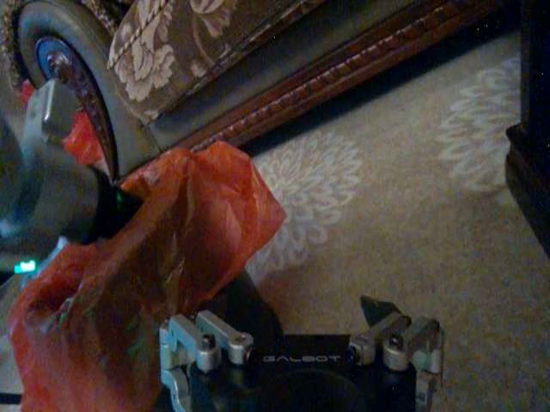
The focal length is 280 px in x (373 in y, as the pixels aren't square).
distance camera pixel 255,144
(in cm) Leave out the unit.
104.2
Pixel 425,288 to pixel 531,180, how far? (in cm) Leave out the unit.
16.3
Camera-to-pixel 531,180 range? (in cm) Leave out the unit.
34.9
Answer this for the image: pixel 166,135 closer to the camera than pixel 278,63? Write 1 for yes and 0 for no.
0
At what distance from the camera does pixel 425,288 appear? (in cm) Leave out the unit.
39.3
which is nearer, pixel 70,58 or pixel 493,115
pixel 493,115
